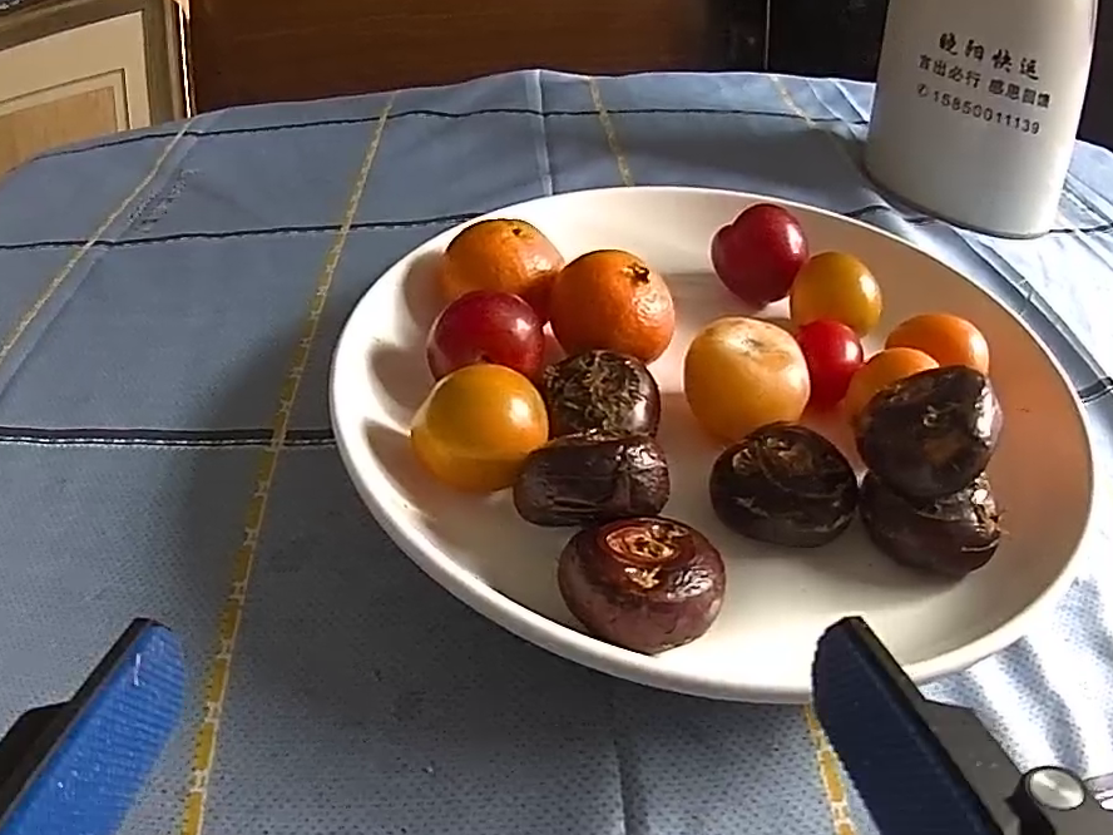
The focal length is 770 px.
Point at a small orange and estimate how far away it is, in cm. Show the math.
Position in the image: (608, 304)
Edge pixels: (550, 296), (674, 311)
Size in the image = √((674 − 550)² + (311 − 296)²) = 125 px
Real size ≈ 4.2 cm
Distance = focal length × real size / size in the image = 770 × 4.2 / 125 = 25.9 cm
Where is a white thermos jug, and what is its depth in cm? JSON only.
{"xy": [984, 59], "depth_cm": 33.3}
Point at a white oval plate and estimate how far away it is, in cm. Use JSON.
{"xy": [1047, 535], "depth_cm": 18.1}
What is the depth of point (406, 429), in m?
0.242
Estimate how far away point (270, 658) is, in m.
0.199
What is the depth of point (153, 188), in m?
0.453
